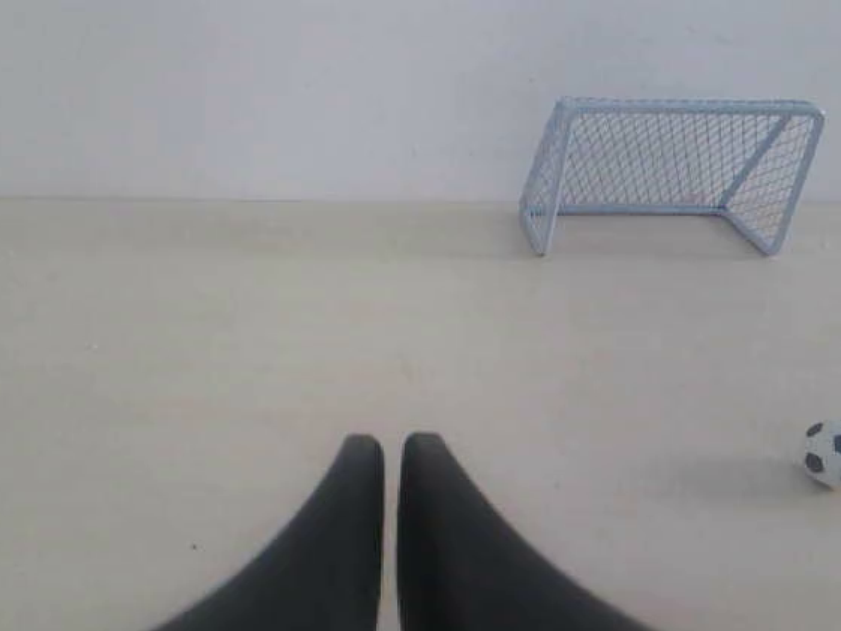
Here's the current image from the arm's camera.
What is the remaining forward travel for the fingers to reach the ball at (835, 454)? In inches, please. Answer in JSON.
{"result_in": 8.8}
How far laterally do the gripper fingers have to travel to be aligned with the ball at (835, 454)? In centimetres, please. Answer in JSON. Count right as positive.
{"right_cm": 21.7}
